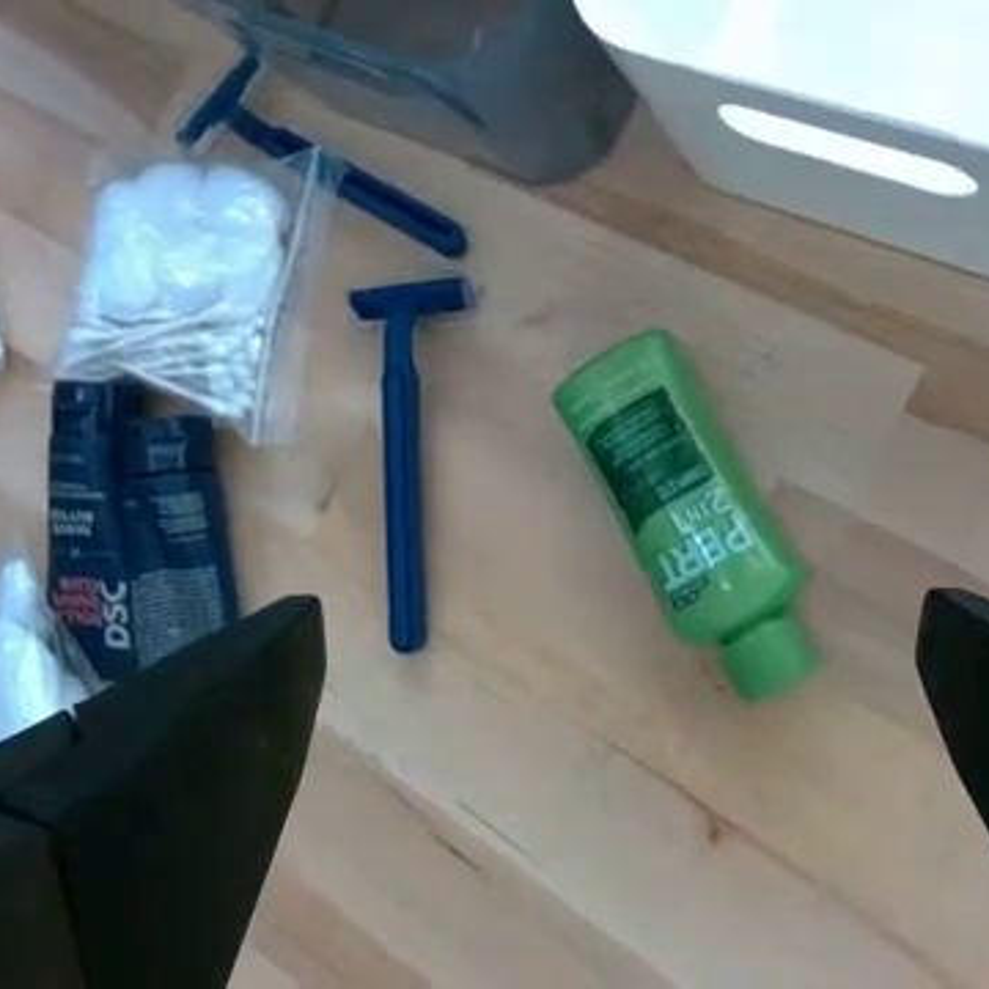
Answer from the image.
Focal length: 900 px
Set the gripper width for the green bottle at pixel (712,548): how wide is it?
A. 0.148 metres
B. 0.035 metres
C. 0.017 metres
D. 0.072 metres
B.
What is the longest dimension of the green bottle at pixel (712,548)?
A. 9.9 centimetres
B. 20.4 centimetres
A.
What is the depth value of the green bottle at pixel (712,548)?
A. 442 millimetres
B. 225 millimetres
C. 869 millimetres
B.
